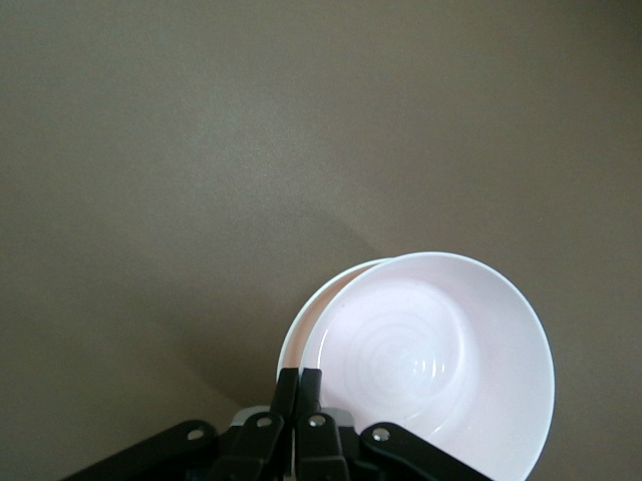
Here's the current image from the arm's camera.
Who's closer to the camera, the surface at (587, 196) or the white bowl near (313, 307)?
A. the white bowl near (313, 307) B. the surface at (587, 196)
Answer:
A.
